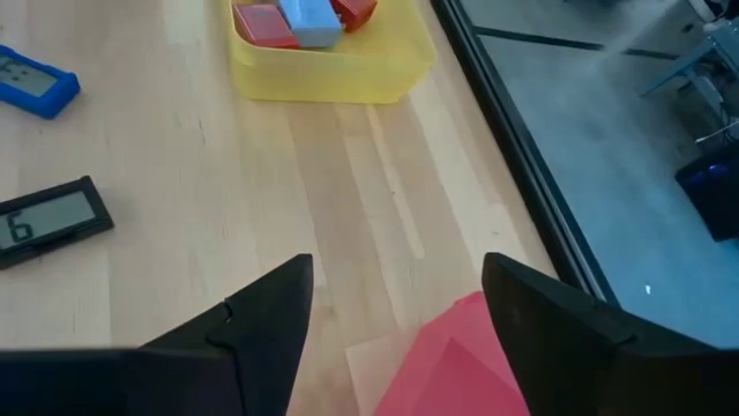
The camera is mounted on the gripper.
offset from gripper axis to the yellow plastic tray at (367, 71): left 11 millimetres / up 51 millimetres
